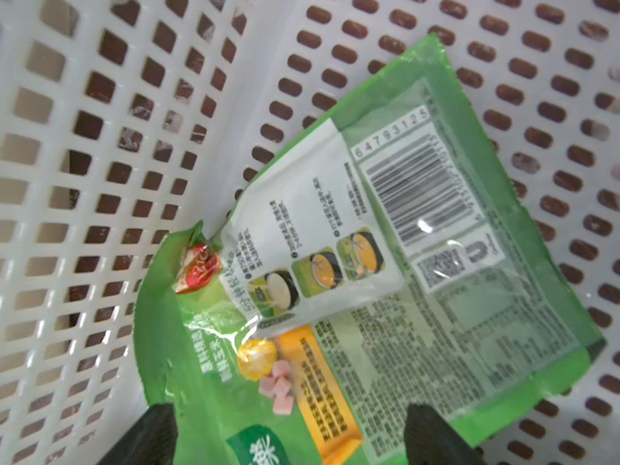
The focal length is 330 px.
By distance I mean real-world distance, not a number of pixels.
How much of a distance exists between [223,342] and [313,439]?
0.152ft

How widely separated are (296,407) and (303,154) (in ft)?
0.284

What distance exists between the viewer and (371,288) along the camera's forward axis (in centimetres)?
12.6

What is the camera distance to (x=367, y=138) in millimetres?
122

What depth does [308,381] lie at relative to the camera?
124mm

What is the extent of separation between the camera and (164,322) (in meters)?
0.123

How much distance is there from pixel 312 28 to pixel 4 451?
0.179 meters

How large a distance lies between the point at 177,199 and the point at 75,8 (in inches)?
2.56

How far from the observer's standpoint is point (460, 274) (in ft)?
0.416

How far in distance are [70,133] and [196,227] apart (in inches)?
2.03

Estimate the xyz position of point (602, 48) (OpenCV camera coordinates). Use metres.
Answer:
(0.102, -0.060, 0.124)

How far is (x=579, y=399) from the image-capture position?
0.133 m

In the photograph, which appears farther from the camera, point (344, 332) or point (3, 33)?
point (344, 332)

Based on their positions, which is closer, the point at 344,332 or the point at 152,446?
the point at 152,446

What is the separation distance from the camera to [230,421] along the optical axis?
11.9 centimetres

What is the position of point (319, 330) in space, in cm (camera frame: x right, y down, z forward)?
(0.3, 3.6, 12.9)

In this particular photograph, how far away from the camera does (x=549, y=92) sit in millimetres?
127

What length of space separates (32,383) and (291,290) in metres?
0.091

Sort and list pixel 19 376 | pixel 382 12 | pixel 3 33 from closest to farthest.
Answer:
pixel 3 33 → pixel 19 376 → pixel 382 12

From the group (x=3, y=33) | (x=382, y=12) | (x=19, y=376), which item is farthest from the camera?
(x=382, y=12)

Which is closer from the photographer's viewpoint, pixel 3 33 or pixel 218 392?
pixel 3 33

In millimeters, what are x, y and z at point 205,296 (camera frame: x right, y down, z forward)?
(-40, 23, 122)

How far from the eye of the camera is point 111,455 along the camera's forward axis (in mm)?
71
